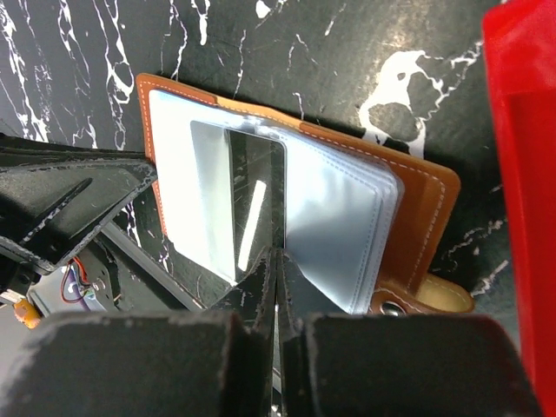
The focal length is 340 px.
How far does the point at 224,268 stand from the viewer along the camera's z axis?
0.187 m

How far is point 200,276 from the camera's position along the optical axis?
23.3 cm

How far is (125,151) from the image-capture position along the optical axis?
195 mm

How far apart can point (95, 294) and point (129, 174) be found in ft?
0.826

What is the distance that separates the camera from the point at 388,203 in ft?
0.340

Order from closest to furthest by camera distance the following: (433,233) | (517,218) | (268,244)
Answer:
(517,218)
(433,233)
(268,244)

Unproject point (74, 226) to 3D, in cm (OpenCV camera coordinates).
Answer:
(-12.1, 0.8, 19.6)

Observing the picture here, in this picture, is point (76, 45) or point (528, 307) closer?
point (528, 307)

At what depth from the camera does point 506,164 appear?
6.8 centimetres

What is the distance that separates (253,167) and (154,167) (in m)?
0.076

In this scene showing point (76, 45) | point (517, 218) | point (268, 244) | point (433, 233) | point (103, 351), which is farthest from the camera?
point (76, 45)

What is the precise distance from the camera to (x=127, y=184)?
0.633 feet

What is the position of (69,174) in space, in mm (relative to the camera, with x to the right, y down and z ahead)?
(-112, -20, 179)

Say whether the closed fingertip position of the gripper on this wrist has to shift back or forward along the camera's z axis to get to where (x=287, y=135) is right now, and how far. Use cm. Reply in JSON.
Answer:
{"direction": "back", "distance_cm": 2.7}

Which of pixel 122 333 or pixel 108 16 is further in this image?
pixel 108 16

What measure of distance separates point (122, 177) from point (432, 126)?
0.527ft

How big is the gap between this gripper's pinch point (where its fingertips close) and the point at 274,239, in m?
0.011

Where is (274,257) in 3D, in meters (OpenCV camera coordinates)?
(-0.003, 0.017, 0.128)

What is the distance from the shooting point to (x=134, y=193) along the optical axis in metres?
0.198

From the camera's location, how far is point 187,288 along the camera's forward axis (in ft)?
0.828

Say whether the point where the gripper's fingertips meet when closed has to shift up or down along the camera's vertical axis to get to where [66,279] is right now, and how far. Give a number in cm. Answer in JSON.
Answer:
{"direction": "down", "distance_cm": 6.2}

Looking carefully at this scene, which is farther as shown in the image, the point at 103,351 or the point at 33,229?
the point at 33,229

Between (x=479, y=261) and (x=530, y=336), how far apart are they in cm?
3.5

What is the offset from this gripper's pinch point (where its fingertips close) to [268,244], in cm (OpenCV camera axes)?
(-0.4, -0.4, 1.2)

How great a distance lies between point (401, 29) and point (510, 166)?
0.178ft

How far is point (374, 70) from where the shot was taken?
107 millimetres

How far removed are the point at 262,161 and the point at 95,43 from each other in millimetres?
133
